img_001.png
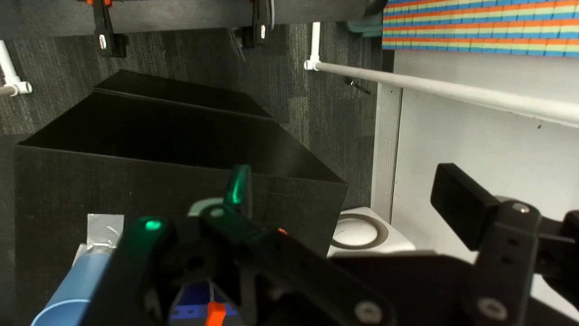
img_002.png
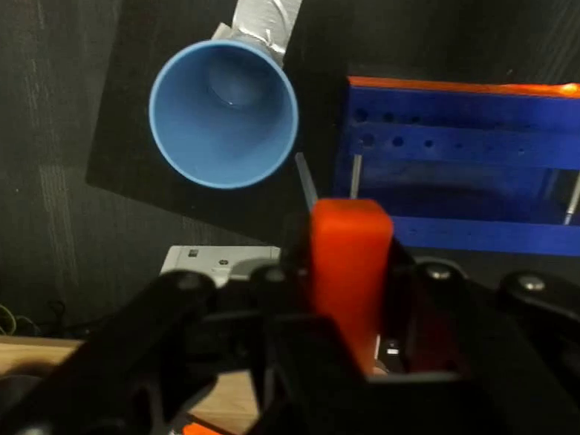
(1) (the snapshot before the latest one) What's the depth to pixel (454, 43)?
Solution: 112.6 cm
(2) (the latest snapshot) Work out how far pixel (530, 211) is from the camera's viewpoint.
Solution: 46.3 cm
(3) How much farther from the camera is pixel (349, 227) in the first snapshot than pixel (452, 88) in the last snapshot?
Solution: 130.8 cm
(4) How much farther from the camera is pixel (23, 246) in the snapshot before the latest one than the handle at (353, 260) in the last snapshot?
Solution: 33.3 cm
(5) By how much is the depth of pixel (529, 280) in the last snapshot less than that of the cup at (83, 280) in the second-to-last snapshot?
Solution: 31.0 cm
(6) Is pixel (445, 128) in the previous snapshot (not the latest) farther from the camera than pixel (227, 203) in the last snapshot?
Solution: yes
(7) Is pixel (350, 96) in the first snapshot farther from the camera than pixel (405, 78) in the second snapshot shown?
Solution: yes
